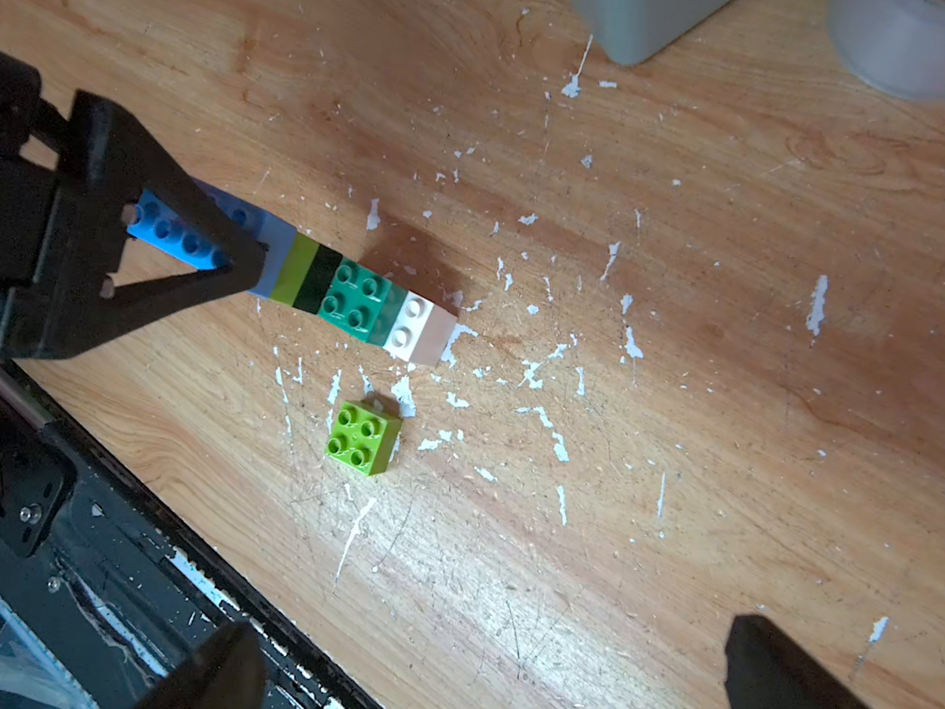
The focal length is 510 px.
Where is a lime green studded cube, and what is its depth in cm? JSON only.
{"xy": [363, 436], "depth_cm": 28.7}
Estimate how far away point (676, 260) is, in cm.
27.2
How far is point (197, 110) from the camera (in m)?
0.381
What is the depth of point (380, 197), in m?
0.328
